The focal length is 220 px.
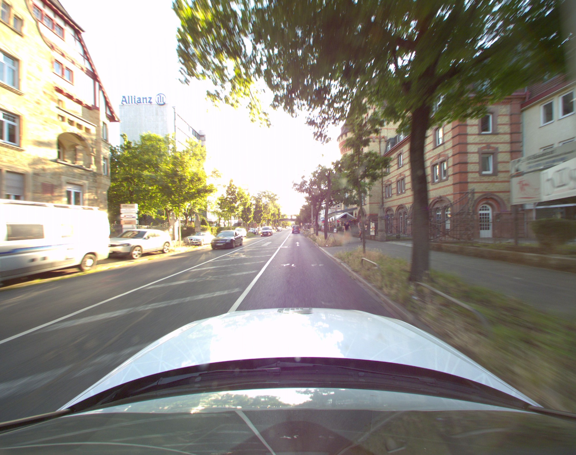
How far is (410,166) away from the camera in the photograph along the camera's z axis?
16.6 feet

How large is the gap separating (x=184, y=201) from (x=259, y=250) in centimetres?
726

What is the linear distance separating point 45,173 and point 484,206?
34138mm

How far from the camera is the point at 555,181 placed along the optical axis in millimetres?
6494

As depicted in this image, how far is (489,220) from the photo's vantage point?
16997mm

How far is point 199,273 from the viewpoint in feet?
23.4

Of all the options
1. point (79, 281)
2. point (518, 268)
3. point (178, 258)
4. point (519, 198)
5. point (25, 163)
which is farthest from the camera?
point (25, 163)

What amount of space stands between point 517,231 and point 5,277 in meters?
13.9

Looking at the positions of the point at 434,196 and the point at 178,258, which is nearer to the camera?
the point at 178,258

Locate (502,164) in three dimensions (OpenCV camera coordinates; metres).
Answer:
(16.27, -4.70, 16.63)

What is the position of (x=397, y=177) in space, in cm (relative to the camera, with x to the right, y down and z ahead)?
(1312, -595, 2693)

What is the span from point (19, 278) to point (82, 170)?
764 inches

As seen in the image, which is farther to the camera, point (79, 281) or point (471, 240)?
point (471, 240)

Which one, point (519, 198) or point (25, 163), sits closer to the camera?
point (519, 198)

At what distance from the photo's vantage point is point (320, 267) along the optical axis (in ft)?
26.6

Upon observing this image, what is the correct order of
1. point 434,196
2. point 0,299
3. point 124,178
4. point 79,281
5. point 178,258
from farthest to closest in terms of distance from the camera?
1. point 124,178
2. point 434,196
3. point 178,258
4. point 79,281
5. point 0,299

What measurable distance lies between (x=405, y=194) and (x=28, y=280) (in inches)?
1107

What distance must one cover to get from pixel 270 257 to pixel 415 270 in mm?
7118

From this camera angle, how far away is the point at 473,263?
699cm

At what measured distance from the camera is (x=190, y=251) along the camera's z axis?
1540 cm

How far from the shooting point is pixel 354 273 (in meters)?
6.73

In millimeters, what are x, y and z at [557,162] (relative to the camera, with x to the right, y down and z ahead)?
(8413, -2008, 6830)

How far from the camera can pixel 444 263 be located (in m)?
7.21
